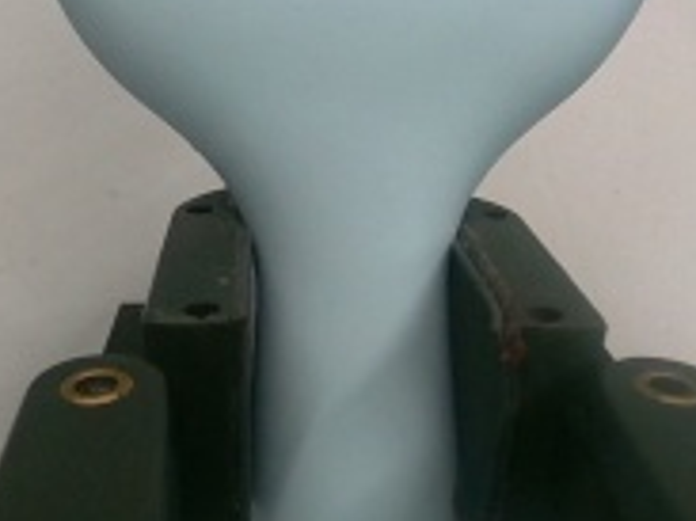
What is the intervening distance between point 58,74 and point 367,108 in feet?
0.412

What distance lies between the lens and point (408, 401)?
9.4cm

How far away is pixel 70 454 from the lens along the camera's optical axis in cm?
6.6

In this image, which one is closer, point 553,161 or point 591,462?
point 591,462

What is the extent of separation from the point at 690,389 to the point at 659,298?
125mm

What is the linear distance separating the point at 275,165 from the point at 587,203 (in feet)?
0.430

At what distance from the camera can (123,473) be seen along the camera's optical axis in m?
0.064

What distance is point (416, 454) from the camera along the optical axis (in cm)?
9.2

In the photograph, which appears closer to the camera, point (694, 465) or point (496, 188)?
point (694, 465)

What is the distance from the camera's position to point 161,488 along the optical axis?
0.207 feet

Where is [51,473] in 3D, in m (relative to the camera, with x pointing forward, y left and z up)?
(0.063, 0.024, -0.017)

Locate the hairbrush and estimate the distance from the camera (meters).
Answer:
(344, 241), 0.094 meters

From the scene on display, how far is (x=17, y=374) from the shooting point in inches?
5.99

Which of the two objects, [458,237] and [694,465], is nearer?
[694,465]

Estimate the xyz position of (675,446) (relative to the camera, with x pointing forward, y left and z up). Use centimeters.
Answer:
(6.9, -2.7, -1.6)

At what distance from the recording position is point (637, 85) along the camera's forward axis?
233 millimetres

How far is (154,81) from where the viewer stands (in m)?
0.092
